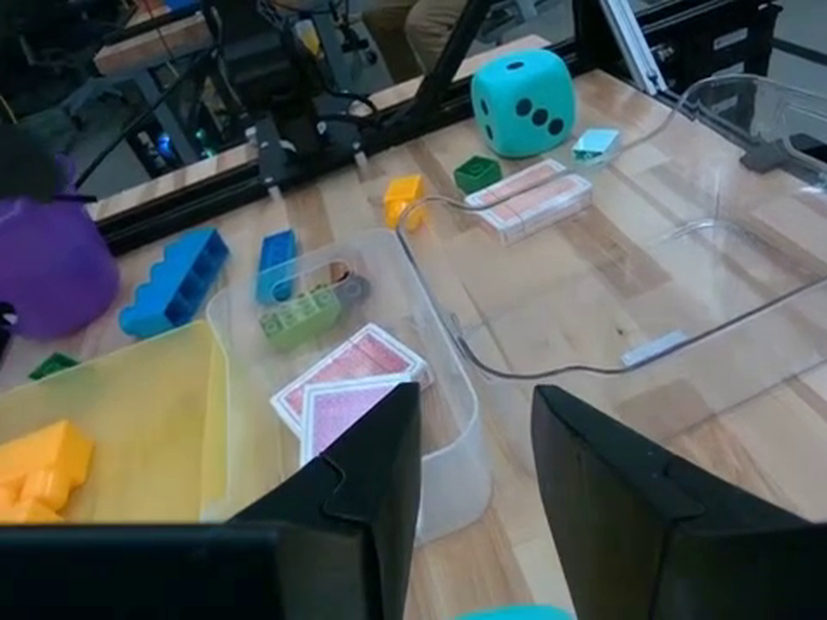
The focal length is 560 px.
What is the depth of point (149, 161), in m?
2.28
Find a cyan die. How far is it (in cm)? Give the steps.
Position in the image: (524, 97)
Endpoints: (474, 115), (574, 93)
Size in the image = sqrt((574 - 474)^2 + (115 - 93)^2) = 102 px
Physical size: about 10.0 cm
Depth = focal length * physical size / size in the image = 560 * 10.0 / 102 = 54.9 cm
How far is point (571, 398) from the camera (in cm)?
9.9
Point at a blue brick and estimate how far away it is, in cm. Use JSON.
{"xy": [173, 293], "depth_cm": 50.2}
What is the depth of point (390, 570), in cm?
7.1
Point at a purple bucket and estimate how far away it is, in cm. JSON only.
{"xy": [23, 257], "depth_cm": 47.9}
